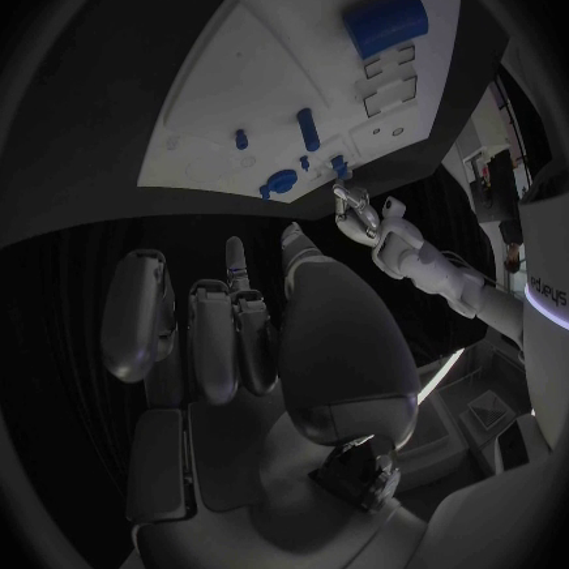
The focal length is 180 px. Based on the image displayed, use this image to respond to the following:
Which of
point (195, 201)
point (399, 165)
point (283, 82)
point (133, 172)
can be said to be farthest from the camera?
point (399, 165)

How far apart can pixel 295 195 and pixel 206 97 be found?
37.3cm

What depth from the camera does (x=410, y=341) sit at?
3.457 ft

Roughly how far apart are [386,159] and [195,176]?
1.397ft

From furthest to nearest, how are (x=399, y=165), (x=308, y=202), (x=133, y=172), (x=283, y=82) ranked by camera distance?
(x=308, y=202)
(x=399, y=165)
(x=133, y=172)
(x=283, y=82)

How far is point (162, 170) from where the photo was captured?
0.585 ft

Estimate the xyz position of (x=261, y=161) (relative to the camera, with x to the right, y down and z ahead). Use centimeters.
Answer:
(-3.6, -15.8, 25.1)

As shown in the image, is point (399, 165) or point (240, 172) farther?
point (399, 165)

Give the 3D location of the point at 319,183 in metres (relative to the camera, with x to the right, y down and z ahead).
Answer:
(0.090, -0.206, 0.412)

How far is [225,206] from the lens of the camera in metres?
0.382

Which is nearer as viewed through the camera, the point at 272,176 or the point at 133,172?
the point at 133,172

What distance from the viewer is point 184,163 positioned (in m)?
0.189

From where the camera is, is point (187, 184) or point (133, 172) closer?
point (133, 172)

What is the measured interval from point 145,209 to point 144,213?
0.015 m

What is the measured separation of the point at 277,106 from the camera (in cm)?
13.9

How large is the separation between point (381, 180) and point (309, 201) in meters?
0.257

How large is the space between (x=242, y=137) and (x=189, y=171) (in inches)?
4.13

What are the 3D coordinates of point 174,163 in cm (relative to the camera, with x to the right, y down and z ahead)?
(-14.3, -12.6, 17.9)

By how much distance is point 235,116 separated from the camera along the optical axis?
0.136 metres

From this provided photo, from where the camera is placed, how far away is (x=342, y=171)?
0.981 feet

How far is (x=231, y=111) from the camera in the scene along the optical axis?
0.128 metres

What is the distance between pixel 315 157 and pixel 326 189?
215 mm

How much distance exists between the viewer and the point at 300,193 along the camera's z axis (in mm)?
457
